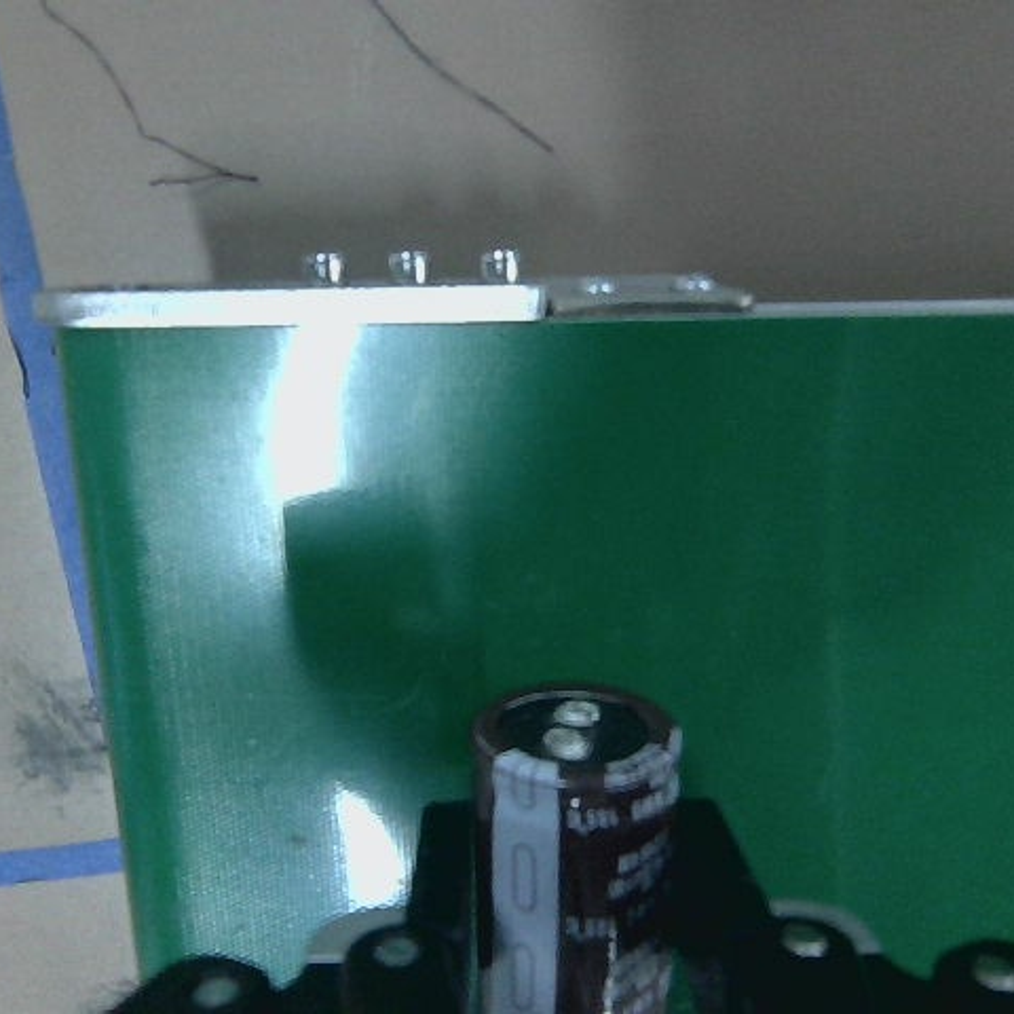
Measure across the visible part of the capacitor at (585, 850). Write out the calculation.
True span ~ 2.7 cm
Endpoints: (476, 850), (670, 850)
Apparent span = 670 - 476 = 194 px
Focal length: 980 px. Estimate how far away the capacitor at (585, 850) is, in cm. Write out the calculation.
Depth = focal length * true span / apparent span = 980 * 2.7 / 194 = 13.6 cm
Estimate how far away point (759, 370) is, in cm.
15.7
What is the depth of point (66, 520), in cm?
23.6
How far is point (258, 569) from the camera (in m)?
0.16
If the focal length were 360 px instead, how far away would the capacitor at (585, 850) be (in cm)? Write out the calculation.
Depth = focal length * true span / apparent span = 360 * 2.7 / 194 = 5.0 cm
